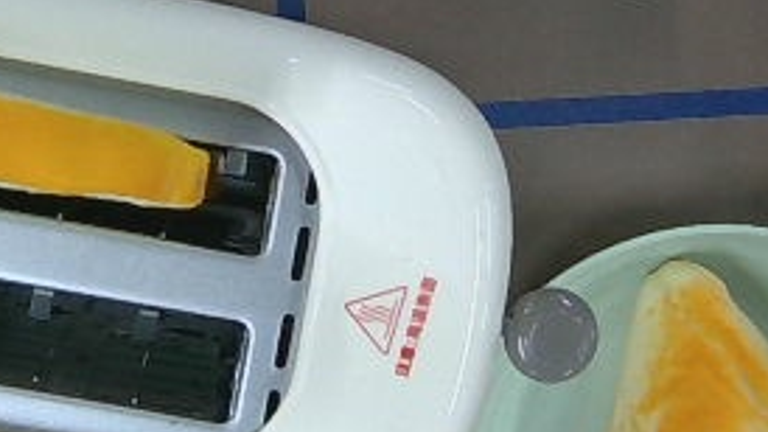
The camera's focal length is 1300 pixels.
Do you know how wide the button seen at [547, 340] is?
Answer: 24 mm
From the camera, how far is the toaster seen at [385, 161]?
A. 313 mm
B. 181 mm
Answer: A
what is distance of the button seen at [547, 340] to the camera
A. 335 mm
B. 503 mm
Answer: A
